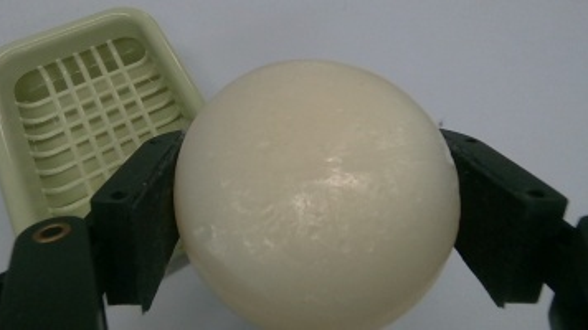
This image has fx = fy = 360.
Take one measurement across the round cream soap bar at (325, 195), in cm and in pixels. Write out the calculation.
Physical span: about 6.0 cm
Endpoints: (175, 195), (458, 195)
Span in pixels = 458 - 175 = 283 px
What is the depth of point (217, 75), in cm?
20.6
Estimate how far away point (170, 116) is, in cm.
17.2
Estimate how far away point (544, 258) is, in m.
0.07
